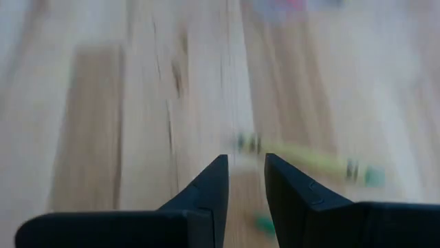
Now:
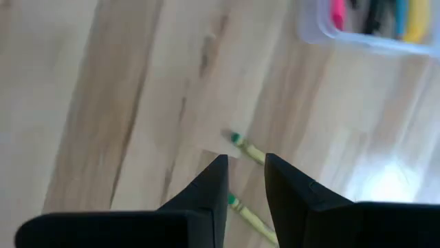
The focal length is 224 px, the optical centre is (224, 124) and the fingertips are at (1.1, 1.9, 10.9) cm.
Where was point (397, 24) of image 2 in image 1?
out of view
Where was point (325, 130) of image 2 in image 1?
[355, 96]
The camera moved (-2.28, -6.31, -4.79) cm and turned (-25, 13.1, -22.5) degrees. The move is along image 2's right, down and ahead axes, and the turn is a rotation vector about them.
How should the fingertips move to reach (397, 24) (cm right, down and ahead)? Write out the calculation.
Match in image 1: out of view, so can't triangulate
Depth ≈ 18.9 cm
Right of the camera ≈ 14.8 cm
Down from the camera ≈ -8.6 cm
From the fingertips = (right, down, depth) − fingertips = (14.8, -8.6, 18.9) − (1.1, 1.9, 10.9) = (13.7, -10.5, 8.0) cm
Would the fingertips close on that exact spot? no
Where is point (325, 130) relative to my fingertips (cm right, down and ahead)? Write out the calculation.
Match in image 1: (355, 96)
Lens distortion: small
Corrected for the turn = (355, 96) rotated by (25, -13.1, 22.5) degrees = (323, 42)
Shift in y = 42 − 130 = -88 px
Pixels from centre = 42 − 124 = -82 px
Depth = (focal length × move down − pixels from centre × move ahead) / shift = (224 × (-6.31) − (-82) × (-4.79)) / (-88) = (-1413.44 − 392.78) / (-88) = -1806.22 / (-88) = 20.5 cm
Right of the camera = (x − centre x) × depth / focal length = (325 − 224) × 20.5 / 224 = 9.2 cm
Down from the camera = (y − centre y) × depth / focal length = (130 − 124) × 20.5 / 224 = 0.5 cm
From the fingertips = (right, down, depth) − fingertips = (9.2, 0.5, 20.5) − (1.1, 1.9, 10.9) = (8.1, -1.4, 9.6) cm
Would the fingertips close on that exact spot? no
